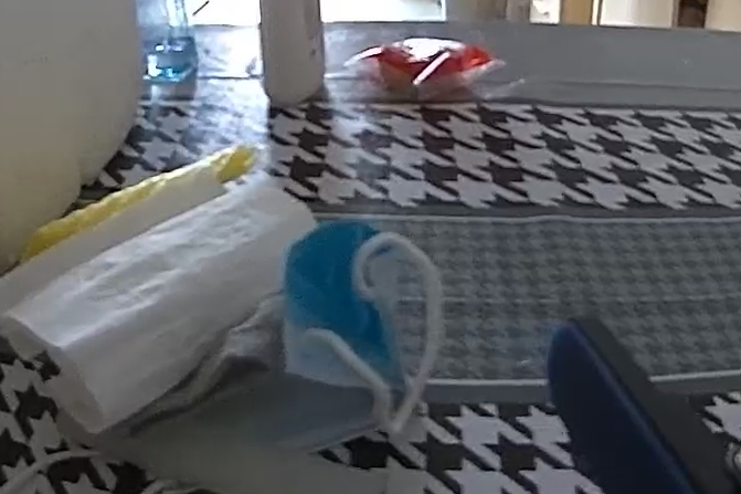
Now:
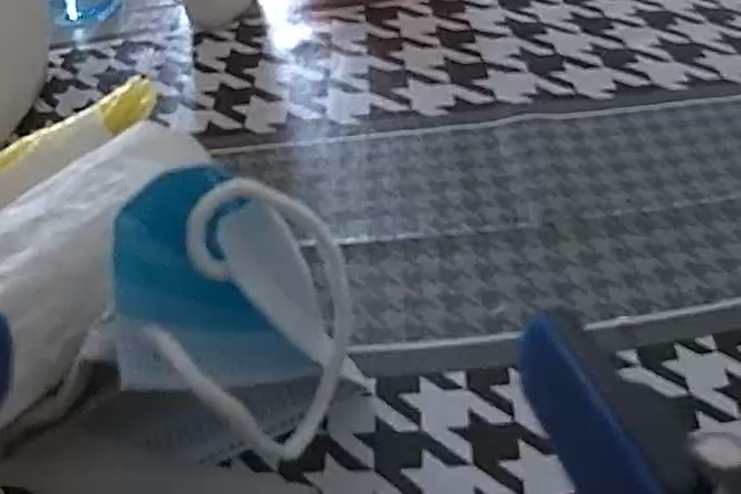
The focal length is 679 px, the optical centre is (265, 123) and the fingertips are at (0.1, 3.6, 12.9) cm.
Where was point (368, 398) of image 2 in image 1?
[421, 417]
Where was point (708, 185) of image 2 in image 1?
[694, 285]
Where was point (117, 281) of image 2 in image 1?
[287, 297]
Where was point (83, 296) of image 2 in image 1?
[216, 312]
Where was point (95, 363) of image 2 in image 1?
[239, 360]
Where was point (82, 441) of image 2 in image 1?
[196, 428]
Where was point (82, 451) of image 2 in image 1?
[195, 436]
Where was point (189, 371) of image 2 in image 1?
[359, 369]
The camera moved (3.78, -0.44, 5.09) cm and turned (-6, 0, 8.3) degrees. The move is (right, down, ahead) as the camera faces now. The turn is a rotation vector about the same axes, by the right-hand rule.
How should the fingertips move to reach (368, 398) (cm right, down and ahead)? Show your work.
Match in image 1: (421, 417)
Lens distortion: too large to triangulate
Estimated depth ≈ 16.9 cm
Right of the camera ≈ 2.8 cm
Down from the camera ≈ 7.3 cm
Offset = (right, down, depth) − fingertips = (2.8, 7.3, 16.9) − (0.1, 3.6, 12.9) = (2.7, 3.7, 4.0) cm
Would the fingertips close on that exact spot? no
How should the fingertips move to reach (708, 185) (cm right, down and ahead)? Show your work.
Match in image 1: (694, 285)
Lens distortion: too large to triangulate
Estimated depth ≈ 19.9 cm
Right of the camera ≈ 15.4 cm
Down from the camera ≈ 2.1 cm
Offset = (right, down, depth) − fingertips = (15.4, 2.1, 19.9) − (0.1, 3.6, 12.9) = (15.3, -1.5, 7.0) cm
Would the fingertips close on that exact spot? no
